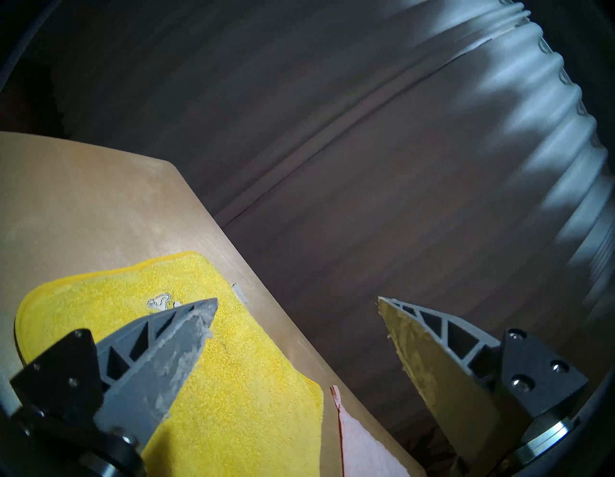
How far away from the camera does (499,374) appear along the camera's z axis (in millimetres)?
49

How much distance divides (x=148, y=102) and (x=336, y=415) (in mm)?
1415

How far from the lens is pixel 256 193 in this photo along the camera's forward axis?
40.39 inches

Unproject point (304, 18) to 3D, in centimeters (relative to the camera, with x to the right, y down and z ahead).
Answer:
(0.3, -100.1, 91.8)

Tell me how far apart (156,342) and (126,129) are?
54.77 inches

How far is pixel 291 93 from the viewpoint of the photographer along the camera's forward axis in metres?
0.97

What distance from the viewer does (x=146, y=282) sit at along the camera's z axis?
0.771ft

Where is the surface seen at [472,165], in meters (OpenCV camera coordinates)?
(0.767, -0.328, 0.974)

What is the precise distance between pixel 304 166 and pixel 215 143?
1.357ft

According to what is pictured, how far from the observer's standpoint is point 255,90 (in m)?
0.97

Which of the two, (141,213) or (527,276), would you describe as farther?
(527,276)

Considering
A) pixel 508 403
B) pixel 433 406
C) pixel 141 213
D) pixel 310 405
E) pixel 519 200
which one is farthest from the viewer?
pixel 519 200

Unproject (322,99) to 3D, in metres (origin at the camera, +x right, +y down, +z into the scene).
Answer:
(0.081, -0.589, 0.963)

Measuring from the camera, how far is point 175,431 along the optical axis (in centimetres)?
15.7

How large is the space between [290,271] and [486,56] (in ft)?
4.71

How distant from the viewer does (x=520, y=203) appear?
97.7 centimetres

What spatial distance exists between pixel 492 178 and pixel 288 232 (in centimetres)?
98.3

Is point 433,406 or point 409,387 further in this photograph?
point 409,387

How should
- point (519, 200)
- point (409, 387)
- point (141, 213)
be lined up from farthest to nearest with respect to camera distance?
point (409, 387)
point (519, 200)
point (141, 213)

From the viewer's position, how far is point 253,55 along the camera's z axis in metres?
0.95

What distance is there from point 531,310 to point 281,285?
133.8cm

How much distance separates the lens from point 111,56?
97.4 centimetres

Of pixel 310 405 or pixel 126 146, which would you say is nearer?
pixel 310 405
